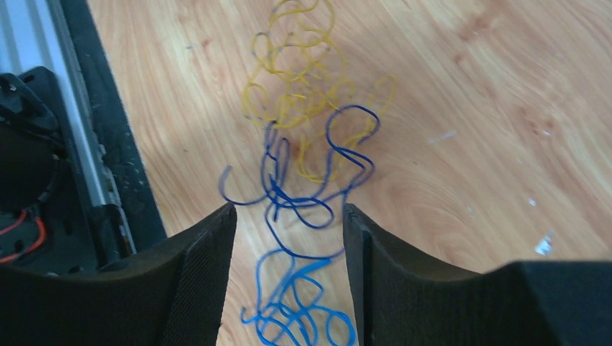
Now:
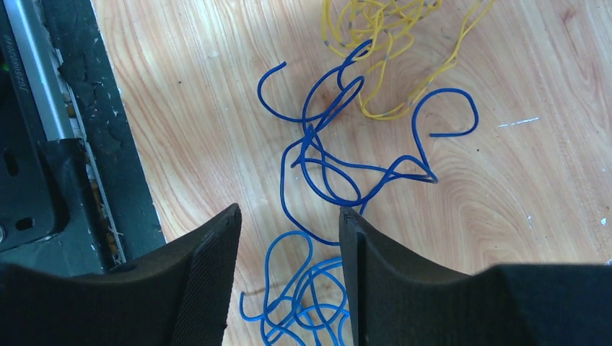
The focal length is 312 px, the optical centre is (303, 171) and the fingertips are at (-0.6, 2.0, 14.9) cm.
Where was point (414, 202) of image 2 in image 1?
[373, 212]
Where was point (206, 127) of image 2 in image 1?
[206, 180]
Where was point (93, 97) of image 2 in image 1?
[125, 174]
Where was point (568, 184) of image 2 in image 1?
[493, 177]
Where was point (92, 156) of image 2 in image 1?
[125, 218]
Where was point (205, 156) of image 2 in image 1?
[206, 200]
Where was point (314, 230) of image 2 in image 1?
[294, 247]
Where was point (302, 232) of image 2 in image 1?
[284, 249]
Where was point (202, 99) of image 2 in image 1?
[202, 159]
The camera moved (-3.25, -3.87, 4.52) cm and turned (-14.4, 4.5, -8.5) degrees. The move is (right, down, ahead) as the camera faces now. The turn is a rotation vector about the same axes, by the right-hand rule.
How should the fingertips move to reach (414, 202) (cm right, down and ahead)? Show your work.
In image 1: (373, 212)
Lens distortion: small
With the camera's turn undone = (373, 212) rotated by (14.4, -4.5, 8.5) degrees = (346, 141)
Parallax in x = 346 − 414 = -68 px
Pixels from centre = 346 − 303 = 43 px
Depth = (focal length × move right − pixels from centre × move ahead) ÷ parallax = (312 × (-3.25) − 43 × 4.52) ÷ (-68) = (-1014 − 194.36) ÷ (-68) = -1208.36 ÷ (-68) = 17.8 cm
Right of the camera = (x − centre x) × depth ÷ focal length = (414 − 303) × 17.8 ÷ 312 = 6.3 cm
Down from the camera = (y − centre y) × depth ÷ focal length = (202 − 171) × 17.8 ÷ 312 = 1.8 cm
Offset = (right, down, depth) − fingertips = (6.3, 1.8, 17.8) − (-0.6, 2.0, 14.9) = (6.9, -0.2, 2.9) cm
Is that point where the fingertips would close? no
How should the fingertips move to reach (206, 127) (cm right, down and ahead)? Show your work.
In image 1: (206, 180)
Lens distortion: small
With the camera's turn undone = (206, 180) rotated by (14.4, -4.5, 8.5) degrees = (181, 82)
Parallax in y = 82 − 127 = -45 px
Pixels from centre = 82 − 171 = -89 px
Depth = (focal length × move down − pixels from centre × move ahead) ÷ parallax = (312 × (-3.87) − (-89) × 4.52) ÷ (-45) = (-1207.44 − (-402.28)) ÷ (-45) = -805.16 ÷ (-45) = 17.9 cm
Right of the camera = (x − centre x) × depth ÷ focal length = (206 − 303) × 17.9 ÷ 312 = -5.6 cm
Down from the camera = (y − centre y) × depth ÷ focal length = (127 − 171) × 17.9 ÷ 312 = -2.5 cm
Offset = (right, down, depth) − fingertips = (-5.6, -2.5, 17.9) − (-0.6, 2.0, 14.9) = (-5.0, -4.5, 3.0) cm
Is that point where the fingertips would close? no
